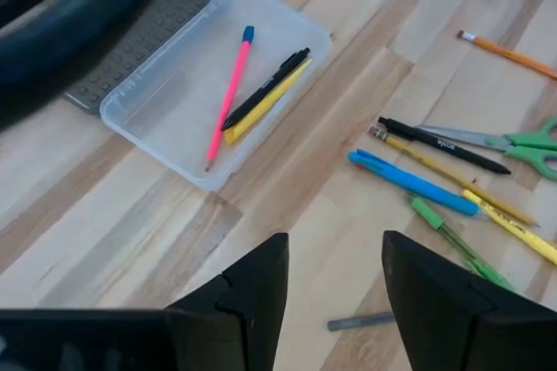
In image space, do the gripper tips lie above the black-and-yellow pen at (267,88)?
no
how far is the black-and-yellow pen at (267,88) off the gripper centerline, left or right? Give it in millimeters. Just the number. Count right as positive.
-53
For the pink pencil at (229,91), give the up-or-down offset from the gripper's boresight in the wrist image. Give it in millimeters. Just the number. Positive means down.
-32
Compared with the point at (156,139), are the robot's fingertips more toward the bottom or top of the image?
bottom
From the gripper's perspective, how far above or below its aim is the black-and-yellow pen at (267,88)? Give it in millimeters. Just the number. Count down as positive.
-35
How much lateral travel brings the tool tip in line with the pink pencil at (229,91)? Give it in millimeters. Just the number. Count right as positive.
-92
